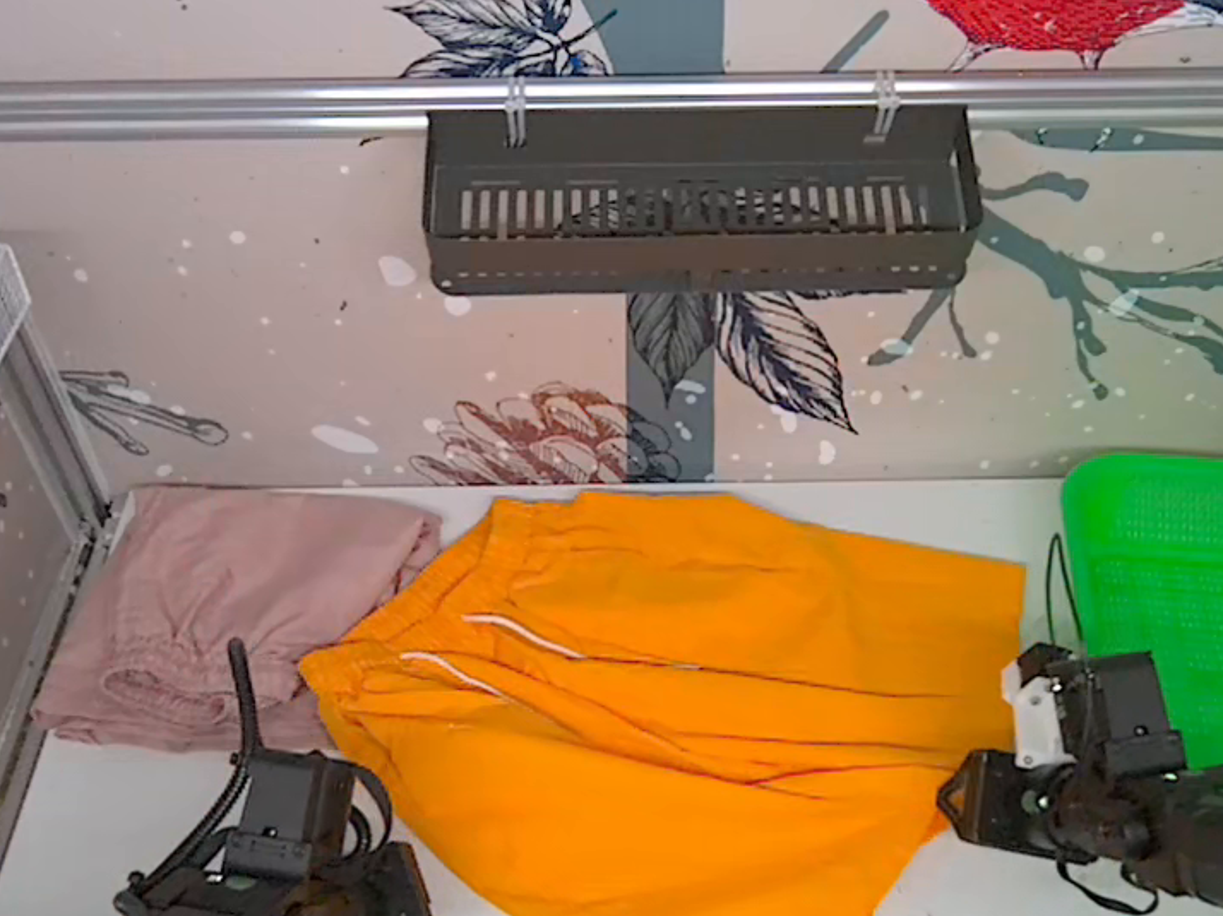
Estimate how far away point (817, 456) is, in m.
1.25
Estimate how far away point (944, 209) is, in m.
0.94
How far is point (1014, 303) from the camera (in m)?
1.12
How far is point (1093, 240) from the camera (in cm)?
107.1
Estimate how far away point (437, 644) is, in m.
1.09
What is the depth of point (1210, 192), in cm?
103.3
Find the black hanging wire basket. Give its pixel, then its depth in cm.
(581, 201), 107.6 cm
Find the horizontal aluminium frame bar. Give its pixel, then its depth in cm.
(461, 107), 91.6 cm
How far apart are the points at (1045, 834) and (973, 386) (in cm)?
52.6
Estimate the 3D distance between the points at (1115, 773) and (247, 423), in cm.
85.4
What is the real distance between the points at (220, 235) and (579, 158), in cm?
33.2
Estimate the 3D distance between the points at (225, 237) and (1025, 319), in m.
0.71
